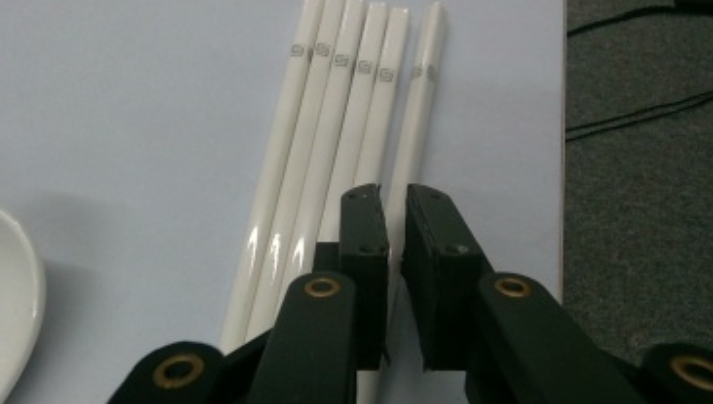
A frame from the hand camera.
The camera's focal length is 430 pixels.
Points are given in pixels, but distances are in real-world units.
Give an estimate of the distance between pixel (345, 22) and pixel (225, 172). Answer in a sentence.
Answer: I get 67mm.
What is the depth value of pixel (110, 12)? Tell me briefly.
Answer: Around 168mm.
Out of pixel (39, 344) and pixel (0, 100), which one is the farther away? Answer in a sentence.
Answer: The farther one is pixel (0, 100).
